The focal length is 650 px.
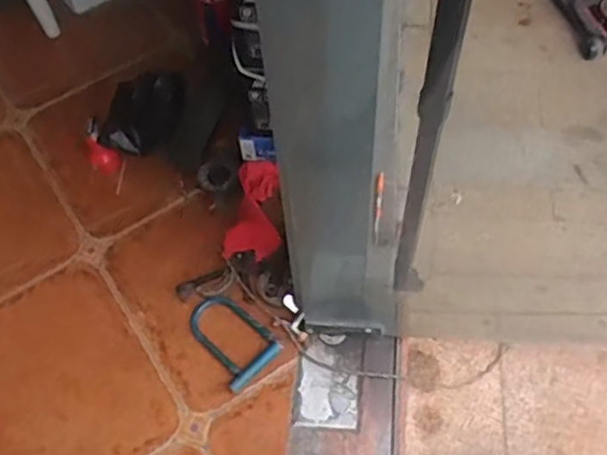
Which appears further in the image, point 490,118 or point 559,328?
point 490,118

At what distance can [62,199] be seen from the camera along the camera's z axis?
1547mm

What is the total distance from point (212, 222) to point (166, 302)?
0.21 m

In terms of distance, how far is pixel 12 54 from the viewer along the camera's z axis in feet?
5.69

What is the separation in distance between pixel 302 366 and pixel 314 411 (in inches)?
3.58

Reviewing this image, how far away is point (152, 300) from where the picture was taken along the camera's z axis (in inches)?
54.25

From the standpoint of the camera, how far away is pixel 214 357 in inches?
51.64

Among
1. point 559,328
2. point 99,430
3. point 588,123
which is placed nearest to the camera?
point 99,430

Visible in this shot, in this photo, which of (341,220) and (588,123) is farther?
(588,123)

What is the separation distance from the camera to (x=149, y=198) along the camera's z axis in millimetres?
1525

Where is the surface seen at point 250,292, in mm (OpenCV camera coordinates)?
(-110, 135, 1360)

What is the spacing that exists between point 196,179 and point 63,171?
1.097 feet

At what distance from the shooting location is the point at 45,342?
1323mm

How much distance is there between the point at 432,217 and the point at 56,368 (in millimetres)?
886

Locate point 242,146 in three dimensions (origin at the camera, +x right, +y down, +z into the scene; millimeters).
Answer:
(-127, -169, 1373)

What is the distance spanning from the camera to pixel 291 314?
1.33 metres

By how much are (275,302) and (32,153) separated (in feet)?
2.39

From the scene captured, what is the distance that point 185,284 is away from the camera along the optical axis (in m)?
1.41

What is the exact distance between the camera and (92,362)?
4.242 ft

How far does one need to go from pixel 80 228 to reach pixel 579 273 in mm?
1133

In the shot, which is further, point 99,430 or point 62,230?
point 62,230

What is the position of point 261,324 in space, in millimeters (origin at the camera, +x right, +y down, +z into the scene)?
(-85, 198, 1335)

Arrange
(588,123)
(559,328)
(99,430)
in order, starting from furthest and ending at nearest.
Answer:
(588,123) > (559,328) > (99,430)
